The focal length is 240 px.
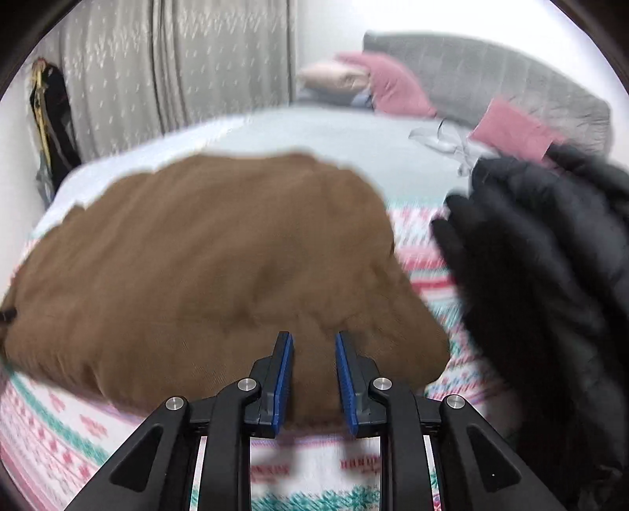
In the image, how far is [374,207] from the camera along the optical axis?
181 millimetres

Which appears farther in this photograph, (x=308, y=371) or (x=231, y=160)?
(x=231, y=160)

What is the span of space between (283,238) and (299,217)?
0.03 m

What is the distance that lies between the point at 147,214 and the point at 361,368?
0.25 m

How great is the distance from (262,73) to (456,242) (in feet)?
8.48

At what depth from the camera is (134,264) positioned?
0.493 feet

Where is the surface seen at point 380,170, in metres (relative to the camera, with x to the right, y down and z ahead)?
(0.128, -0.190, 0.417)

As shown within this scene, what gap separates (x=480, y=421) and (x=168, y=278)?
0.17 meters

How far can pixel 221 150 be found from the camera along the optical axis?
0.54 m

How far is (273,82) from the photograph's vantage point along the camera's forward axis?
6.263 ft

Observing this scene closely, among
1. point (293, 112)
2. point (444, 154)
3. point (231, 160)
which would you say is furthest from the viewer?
point (293, 112)

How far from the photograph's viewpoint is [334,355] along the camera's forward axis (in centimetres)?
11.1

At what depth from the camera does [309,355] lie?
0.360ft

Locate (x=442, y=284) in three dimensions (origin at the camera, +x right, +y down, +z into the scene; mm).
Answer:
(123, 14, 203)

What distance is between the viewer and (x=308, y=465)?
0.335ft

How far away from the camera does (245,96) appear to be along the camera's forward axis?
184.5 centimetres

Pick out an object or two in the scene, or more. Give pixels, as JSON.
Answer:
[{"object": "black jacket", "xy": [550, 274]}]

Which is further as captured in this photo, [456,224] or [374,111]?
[374,111]
